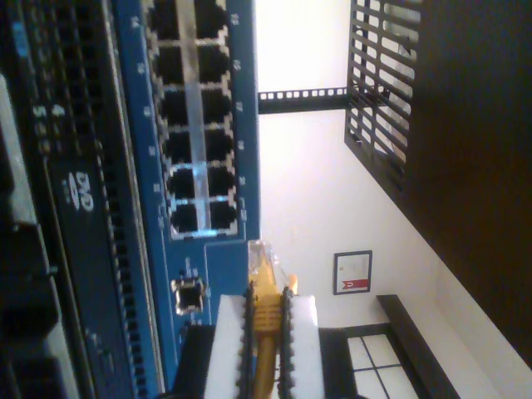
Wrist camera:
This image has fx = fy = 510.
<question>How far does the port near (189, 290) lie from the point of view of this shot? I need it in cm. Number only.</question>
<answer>20.0</answer>
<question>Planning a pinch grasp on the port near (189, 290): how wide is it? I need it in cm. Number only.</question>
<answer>1.2</answer>
